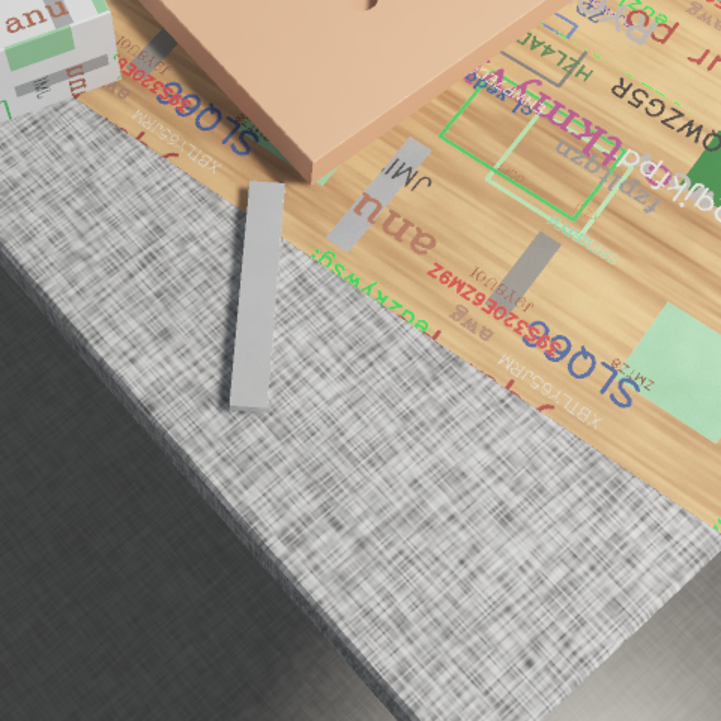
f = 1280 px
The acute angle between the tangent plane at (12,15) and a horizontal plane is 0 deg.
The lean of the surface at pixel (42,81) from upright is 0 deg.
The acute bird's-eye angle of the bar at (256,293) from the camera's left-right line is 87 deg.
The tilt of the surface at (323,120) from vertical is 90 deg.
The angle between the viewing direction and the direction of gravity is 23 deg.
